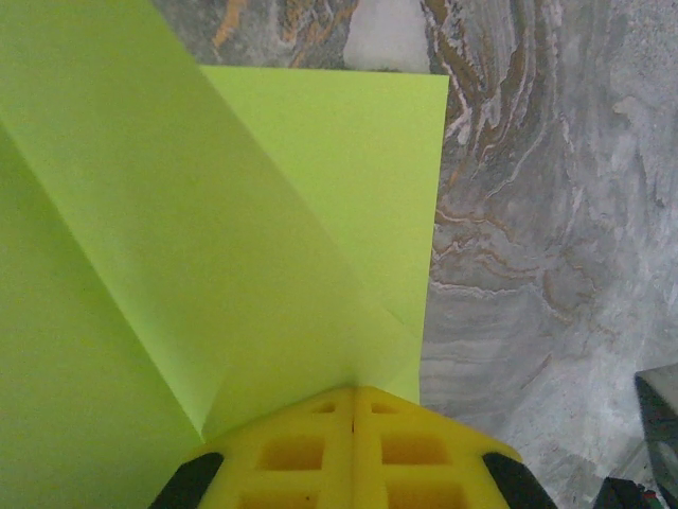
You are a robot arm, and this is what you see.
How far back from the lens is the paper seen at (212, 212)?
about 0.058 m

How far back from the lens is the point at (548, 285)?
about 0.150 m

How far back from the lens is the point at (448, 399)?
about 0.126 m

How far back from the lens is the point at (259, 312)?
about 0.068 m

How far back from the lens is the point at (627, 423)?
about 0.371 m

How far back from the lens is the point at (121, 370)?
about 0.057 m

